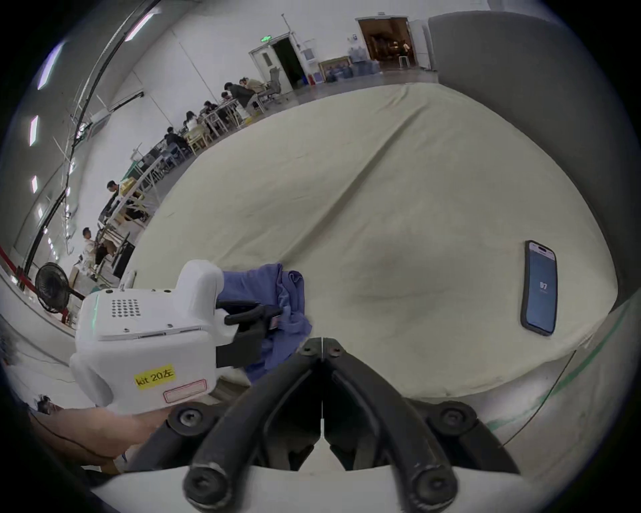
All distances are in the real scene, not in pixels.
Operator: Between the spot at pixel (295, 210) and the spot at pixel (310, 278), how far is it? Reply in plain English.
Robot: Looks like 176 millimetres.
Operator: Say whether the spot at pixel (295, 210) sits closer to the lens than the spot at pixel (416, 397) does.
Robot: No
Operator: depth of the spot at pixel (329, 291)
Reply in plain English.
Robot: It's roughly 288 millimetres from the lens.
